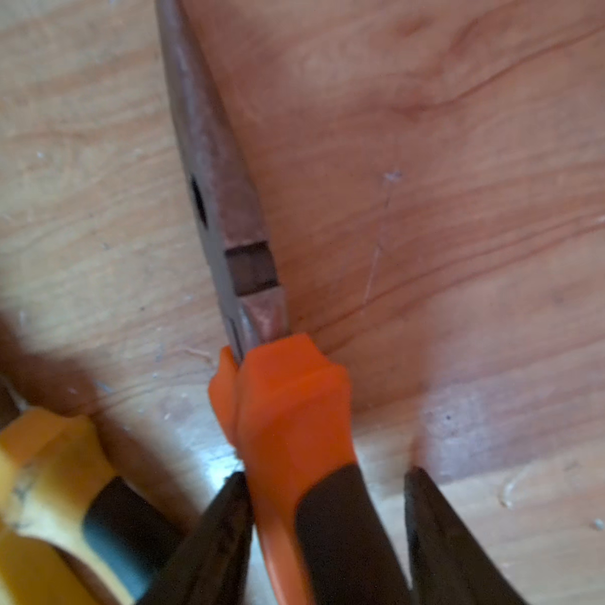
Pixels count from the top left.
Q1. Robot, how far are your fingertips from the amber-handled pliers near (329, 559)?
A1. About 35 millimeters.

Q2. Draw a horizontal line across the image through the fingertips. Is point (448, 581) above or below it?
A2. Below.

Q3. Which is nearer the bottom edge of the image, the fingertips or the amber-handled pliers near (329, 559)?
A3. The amber-handled pliers near (329, 559).

